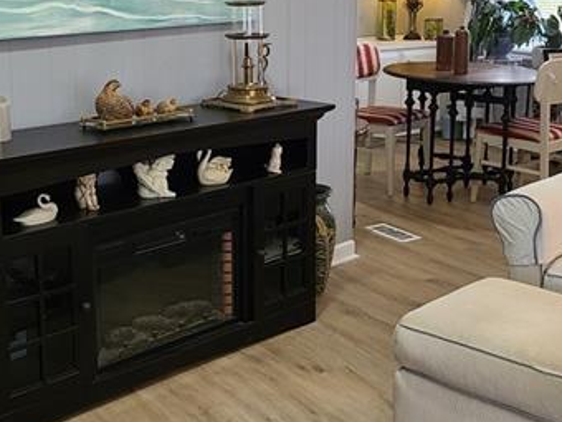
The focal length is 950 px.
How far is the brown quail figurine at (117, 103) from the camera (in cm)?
327.0
